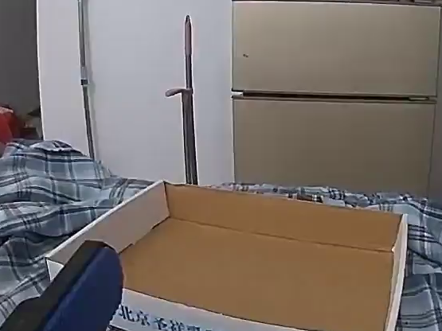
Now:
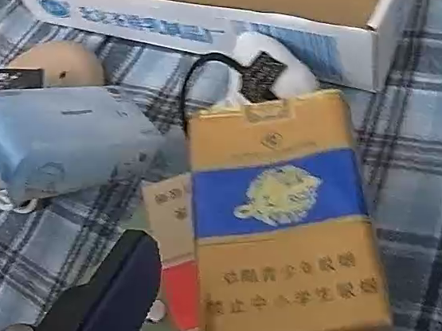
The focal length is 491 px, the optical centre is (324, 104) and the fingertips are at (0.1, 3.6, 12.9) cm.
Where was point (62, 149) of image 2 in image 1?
out of view
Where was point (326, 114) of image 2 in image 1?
out of view
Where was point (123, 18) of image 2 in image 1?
[166, 323]
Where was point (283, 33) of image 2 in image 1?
out of view
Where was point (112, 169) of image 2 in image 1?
out of view
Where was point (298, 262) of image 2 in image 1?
out of view
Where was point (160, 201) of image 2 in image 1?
out of view
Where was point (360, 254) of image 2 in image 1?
out of view
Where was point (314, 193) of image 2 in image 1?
out of view
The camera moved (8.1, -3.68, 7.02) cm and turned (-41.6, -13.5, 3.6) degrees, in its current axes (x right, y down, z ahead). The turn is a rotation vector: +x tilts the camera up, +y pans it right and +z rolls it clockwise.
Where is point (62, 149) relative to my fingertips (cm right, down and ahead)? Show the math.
In image 1: out of view, so can't triangulate
Estimated depth ≈ 15.3 cm
Right of the camera ≈ -9.1 cm
Down from the camera ≈ 1.6 cm
Offset = (right, down, depth) - fingertips = (-9.1, 1.6, 15.3) - (0.1, 3.6, 12.9) = (-9.2, -2.0, 2.4) cm
If I closed now, would that point be between the fingertips? no
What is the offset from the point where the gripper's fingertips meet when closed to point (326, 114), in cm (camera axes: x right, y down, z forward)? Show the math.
In image 1: out of view, so can't triangulate
Estimated depth ≈ 15.5 cm
Right of the camera = (x - centre x) · depth / focal length = (326 - 324) · 15.5 / 491 = 0.1 cm
Down from the camera = (y - centre y) · depth / focal length = (114 - 104) · 15.5 / 491 = 0.3 cm
Offset = (right, down, depth) - fingertips = (0.1, 0.3, 15.5) - (0.1, 3.6, 12.9) = (0.0, -3.3, 2.6) cm
If I closed now, would that point be between the fingertips? no
